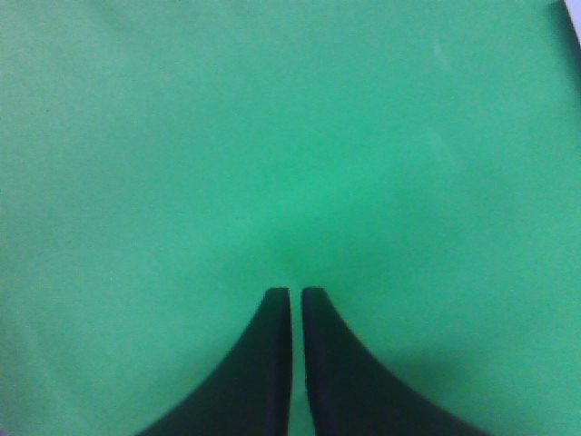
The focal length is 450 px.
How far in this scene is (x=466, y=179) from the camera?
9.78 inches

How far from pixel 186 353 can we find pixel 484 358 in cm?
16.4

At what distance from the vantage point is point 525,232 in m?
0.258

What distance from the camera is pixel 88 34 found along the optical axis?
0.671 ft

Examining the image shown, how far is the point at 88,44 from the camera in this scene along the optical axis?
8.06 inches

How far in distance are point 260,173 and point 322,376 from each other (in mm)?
143

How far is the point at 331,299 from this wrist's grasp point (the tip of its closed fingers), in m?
0.120

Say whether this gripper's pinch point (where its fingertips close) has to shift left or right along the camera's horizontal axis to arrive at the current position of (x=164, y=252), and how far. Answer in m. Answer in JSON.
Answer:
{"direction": "left", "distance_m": 0.061}

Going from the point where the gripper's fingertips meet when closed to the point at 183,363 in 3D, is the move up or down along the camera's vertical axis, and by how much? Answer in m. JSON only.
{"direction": "down", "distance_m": 0.048}

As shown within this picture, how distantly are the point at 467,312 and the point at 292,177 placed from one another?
125 millimetres

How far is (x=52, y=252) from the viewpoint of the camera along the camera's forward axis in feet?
0.682

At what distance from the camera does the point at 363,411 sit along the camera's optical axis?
0.065m

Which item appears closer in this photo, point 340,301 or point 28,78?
point 28,78

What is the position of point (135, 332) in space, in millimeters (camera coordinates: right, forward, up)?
(-74, 218, -63)

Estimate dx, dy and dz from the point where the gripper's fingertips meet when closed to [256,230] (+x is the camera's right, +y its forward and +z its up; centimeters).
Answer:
(-1.7, 10.6, 1.7)

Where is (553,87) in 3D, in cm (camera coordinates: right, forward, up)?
(14.7, 25.6, 6.3)

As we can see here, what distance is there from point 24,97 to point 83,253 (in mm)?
74

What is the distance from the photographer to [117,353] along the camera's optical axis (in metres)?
0.217

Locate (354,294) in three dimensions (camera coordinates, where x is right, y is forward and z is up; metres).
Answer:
(0.034, 0.239, -0.050)

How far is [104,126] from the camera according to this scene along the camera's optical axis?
20.8cm

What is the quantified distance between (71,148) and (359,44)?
147 millimetres

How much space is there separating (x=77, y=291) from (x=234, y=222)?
78mm

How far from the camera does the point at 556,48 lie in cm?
25.5

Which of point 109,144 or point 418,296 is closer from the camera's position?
point 109,144
